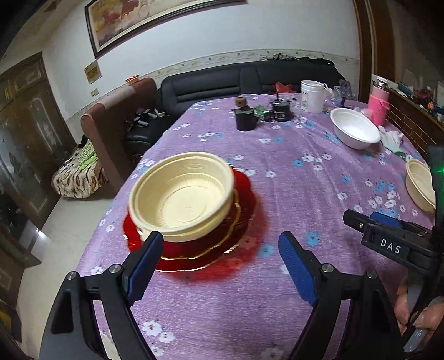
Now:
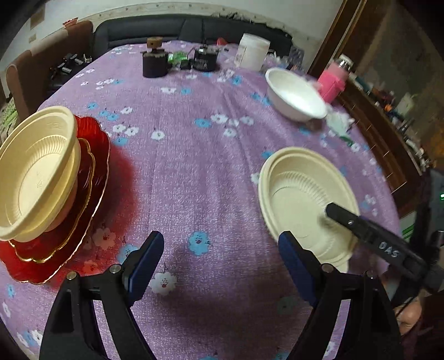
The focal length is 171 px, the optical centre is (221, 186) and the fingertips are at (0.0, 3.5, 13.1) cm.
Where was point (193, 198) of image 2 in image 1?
[305, 212]
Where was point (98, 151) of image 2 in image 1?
[238, 186]
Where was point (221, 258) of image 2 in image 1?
[327, 247]
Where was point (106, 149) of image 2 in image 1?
[247, 184]
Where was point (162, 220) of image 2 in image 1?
[287, 227]
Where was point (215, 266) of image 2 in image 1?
[323, 253]
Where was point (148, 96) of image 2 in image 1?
[252, 146]
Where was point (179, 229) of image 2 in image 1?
[299, 231]
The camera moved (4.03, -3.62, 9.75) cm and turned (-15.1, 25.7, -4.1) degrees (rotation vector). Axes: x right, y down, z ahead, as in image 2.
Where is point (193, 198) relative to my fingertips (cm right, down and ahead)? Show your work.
Match in image 1: (305, 212)
Lens distortion: too large to triangulate
Depth by eye ≈ 17.7 cm
Right of the camera = (x - centre x) · depth / focal length = (193 - 221) · 17.7 / 171 = -2.9 cm
Down from the camera = (y - centre y) · depth / focal length = (198 - 186) · 17.7 / 171 = 1.2 cm
From the fingertips = (right, down, depth) - fingertips = (-2.9, 1.2, 17.7) - (0.0, 3.5, 13.1) = (-2.9, -2.3, 4.6) cm
Between the fingers? no
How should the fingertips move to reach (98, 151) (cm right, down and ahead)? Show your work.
Match in image 1: (238, 186)
Lens distortion: too large to triangulate
Depth by eye ≈ 13.7 cm
Right of the camera ≈ -12.4 cm
Down from the camera ≈ -3.6 cm
From the fingertips = (right, down, depth) - fingertips = (-12.4, -3.6, 13.7) - (0.0, 3.5, 13.1) = (-12.4, -7.1, 0.6) cm
Between the fingers? no
